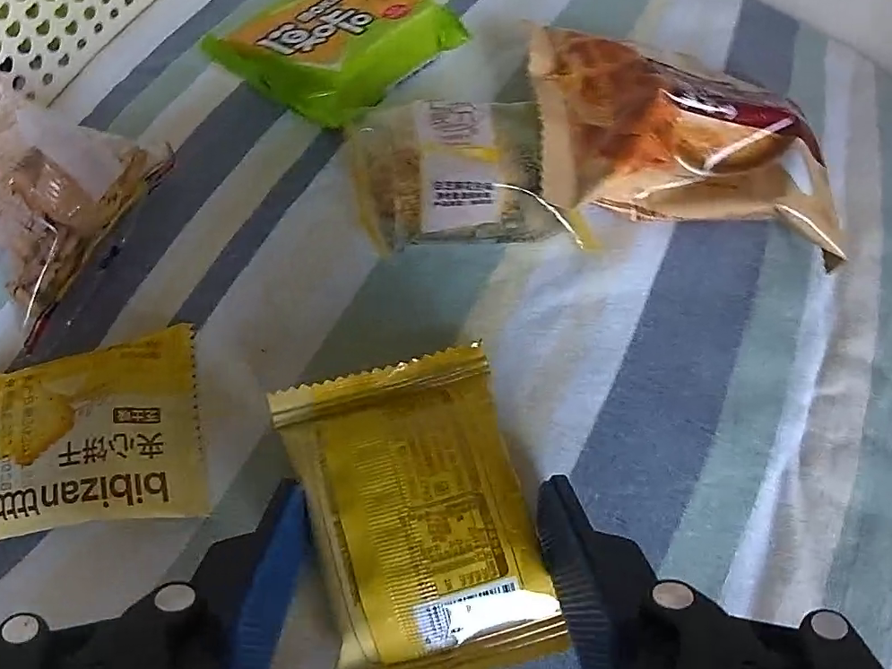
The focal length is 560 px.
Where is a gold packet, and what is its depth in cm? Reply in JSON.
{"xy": [426, 519], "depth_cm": 11.3}
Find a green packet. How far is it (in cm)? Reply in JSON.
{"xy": [336, 40], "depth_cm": 15.5}
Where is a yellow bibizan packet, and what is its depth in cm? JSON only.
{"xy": [90, 449], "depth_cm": 11.9}
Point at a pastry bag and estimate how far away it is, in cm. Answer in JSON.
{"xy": [679, 134], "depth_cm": 12.9}
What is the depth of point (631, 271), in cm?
14.5
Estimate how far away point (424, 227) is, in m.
0.139
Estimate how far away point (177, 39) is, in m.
0.201
